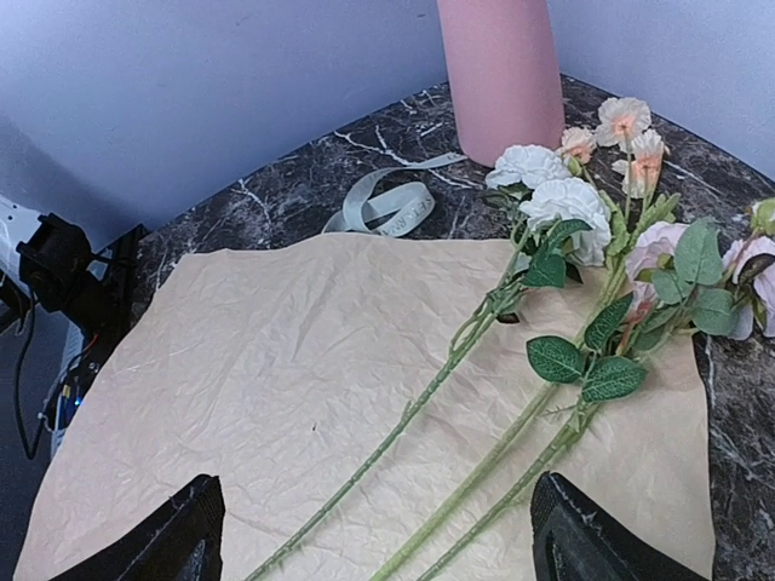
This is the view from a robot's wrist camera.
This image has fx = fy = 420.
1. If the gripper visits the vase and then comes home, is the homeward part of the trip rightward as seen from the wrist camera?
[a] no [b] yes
[a] no
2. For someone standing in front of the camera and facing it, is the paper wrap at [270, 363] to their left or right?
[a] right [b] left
[a] right
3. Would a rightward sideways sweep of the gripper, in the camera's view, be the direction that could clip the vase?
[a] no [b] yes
[b] yes
